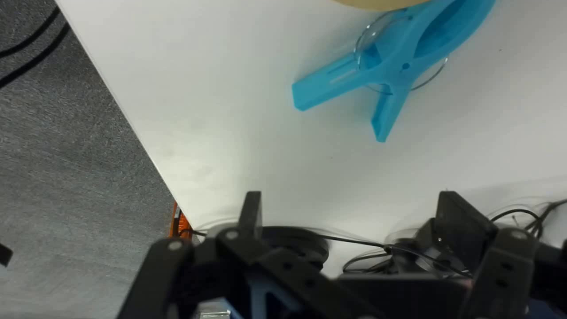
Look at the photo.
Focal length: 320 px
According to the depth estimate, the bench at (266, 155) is 0.29 metres from the camera.
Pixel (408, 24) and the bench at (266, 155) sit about 0.16 metres from each other.
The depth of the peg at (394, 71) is 0.19 metres.
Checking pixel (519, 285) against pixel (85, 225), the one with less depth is pixel (519, 285).
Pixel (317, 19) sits 0.19 metres from the camera.
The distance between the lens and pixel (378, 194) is 0.36 metres.
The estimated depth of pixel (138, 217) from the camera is 1.72 metres.
